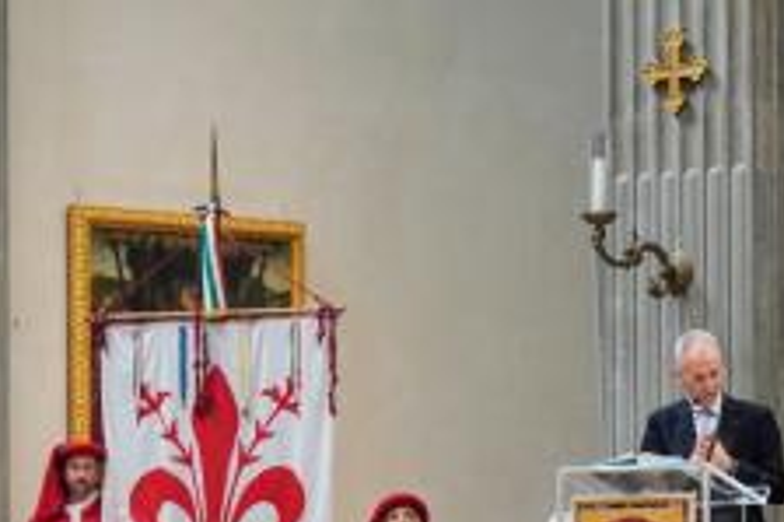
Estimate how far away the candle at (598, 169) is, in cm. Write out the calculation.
Endpoints: (600, 132), (600, 215)
True size ≈ 34.2 cm
Size in the image = 215 - 132 = 83 px
Focal length ≈ 3470 px
Distance from the camera = focal length * true size / size in the image = 3470 * 34.2 / 83 = 1429.8 cm
